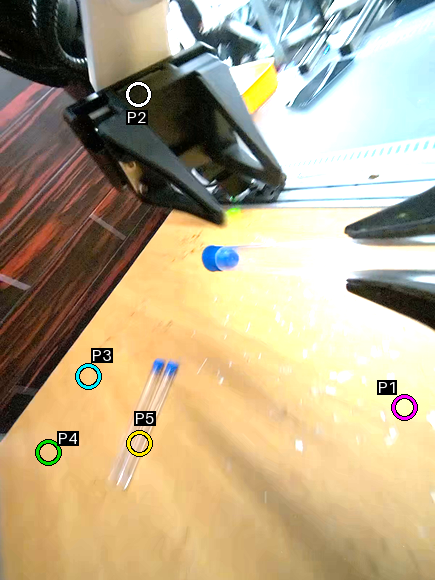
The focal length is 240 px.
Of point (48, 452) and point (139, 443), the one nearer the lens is point (139, 443).
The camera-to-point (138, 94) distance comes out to 0.133 m.
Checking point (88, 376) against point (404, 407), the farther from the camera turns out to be point (88, 376).
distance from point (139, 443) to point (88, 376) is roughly 0.218 m
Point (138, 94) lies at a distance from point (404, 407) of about 0.319 m.
